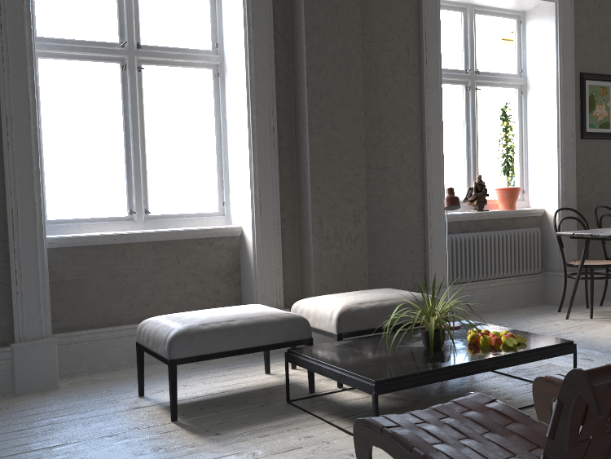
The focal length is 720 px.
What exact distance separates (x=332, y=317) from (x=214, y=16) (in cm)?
247

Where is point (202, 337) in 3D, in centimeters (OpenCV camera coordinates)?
(-53, 56, 372)

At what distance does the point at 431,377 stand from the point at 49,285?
257 centimetres

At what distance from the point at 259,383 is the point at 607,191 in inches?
169

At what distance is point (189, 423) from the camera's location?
362cm

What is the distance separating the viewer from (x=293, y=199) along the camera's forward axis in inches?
204

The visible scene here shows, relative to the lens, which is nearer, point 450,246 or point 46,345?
point 46,345

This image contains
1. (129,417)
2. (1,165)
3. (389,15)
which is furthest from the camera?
(389,15)

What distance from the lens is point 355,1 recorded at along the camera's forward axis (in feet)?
17.0

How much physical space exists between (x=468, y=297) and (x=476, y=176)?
112cm

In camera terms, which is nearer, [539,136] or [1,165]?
[1,165]

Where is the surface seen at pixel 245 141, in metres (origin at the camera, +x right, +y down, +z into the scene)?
(-0.41, -0.61, 5.05)

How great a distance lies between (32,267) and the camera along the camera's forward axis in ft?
14.2

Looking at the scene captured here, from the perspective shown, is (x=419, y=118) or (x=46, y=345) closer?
(x=46, y=345)

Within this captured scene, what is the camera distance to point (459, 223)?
246 inches

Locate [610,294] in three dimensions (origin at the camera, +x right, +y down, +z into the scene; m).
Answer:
(2.97, 0.64, 6.90)

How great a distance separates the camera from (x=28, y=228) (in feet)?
14.2

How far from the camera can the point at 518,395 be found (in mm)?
3824

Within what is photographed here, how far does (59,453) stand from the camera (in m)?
3.28

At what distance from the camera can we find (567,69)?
6.50 m

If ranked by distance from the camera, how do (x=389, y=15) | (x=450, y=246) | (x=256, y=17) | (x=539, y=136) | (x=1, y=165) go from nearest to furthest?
(x=1, y=165) → (x=256, y=17) → (x=389, y=15) → (x=450, y=246) → (x=539, y=136)

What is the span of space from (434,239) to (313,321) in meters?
1.83

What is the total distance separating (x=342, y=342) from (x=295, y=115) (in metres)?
1.88
